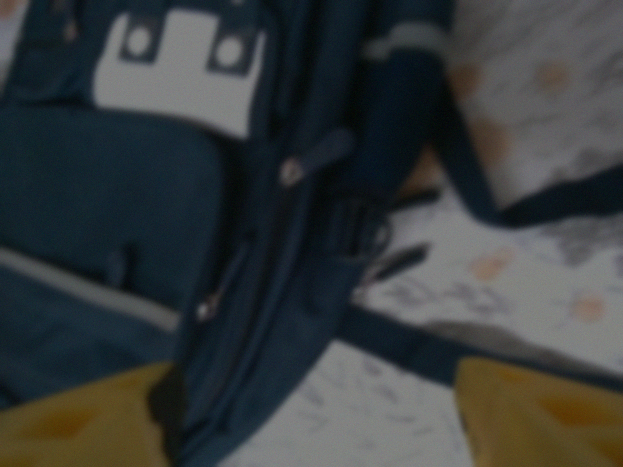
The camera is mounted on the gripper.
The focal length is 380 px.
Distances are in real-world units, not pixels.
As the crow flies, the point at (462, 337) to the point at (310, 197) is 11 centimeters.
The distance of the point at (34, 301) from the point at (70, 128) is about 11 centimeters.
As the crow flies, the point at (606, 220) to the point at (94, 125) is 28 centimeters.
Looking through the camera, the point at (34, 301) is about 23 centimeters away.
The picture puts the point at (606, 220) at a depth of 18 centimeters.
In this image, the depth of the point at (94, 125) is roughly 22 centimeters.
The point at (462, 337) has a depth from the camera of 20 centimeters.
